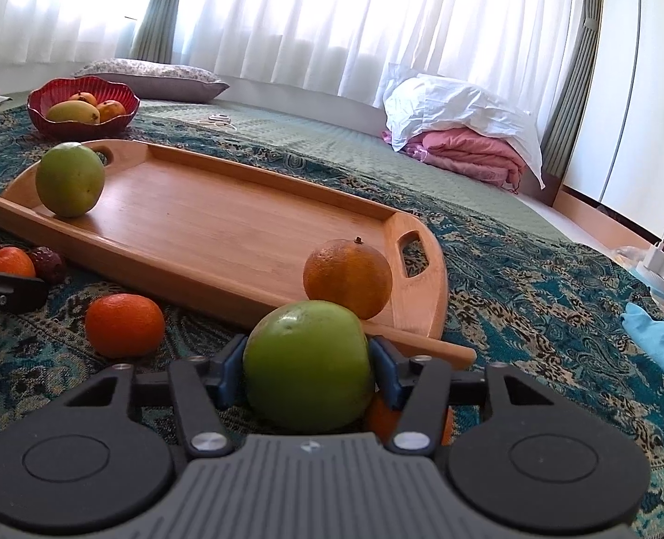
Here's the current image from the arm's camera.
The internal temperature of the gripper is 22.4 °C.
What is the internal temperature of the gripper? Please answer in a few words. 22.4 °C
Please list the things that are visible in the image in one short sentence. In view are a gripper, green and orange fruits, a wooden tray, a red bowl of fruit, a patterned cloth, pillows, folded pink bedding and curtains.
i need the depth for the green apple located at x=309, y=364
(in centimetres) 10.9 cm, roughly.
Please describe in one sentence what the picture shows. A black gripper is positioned around a green fruit beside a wooden tray on a patterned cloth, with other fruits nearby and bedding and curtained windows in the background.
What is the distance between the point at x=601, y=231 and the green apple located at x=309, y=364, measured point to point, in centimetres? Around 147.1 cm.
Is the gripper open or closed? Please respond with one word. Open
